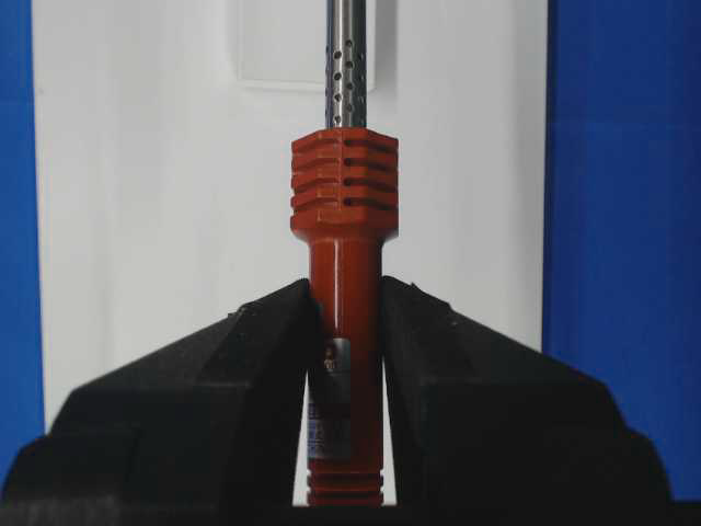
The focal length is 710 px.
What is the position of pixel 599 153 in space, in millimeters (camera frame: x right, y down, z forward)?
(120, -57, 338)

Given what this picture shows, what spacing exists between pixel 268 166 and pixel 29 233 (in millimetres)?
103

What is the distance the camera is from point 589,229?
1.112ft

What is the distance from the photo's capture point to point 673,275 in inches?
13.76

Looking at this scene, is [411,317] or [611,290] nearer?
[411,317]

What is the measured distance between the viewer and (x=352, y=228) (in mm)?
150

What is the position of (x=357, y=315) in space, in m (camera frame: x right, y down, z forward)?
(0.002, 0.009, 0.150)

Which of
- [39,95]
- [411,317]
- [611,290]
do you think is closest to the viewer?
[411,317]

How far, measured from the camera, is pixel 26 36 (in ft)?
0.947

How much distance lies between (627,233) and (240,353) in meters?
0.289

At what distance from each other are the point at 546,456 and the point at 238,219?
24.6 cm

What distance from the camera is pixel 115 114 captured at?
0.965ft

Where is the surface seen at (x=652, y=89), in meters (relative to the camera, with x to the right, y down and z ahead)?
(0.147, -0.088, 0.342)

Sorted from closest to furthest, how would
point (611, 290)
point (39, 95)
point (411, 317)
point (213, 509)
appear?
point (213, 509)
point (411, 317)
point (39, 95)
point (611, 290)

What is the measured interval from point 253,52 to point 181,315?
11.5 cm

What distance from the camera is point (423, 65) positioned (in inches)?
12.47

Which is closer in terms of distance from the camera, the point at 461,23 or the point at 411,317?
the point at 411,317

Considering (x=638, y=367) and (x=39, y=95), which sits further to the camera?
(x=638, y=367)

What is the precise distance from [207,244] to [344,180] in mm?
164

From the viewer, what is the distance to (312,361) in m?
0.150

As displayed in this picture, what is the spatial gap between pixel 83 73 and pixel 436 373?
253mm

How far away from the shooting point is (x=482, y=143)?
0.324 metres

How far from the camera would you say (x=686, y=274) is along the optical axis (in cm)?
35.1
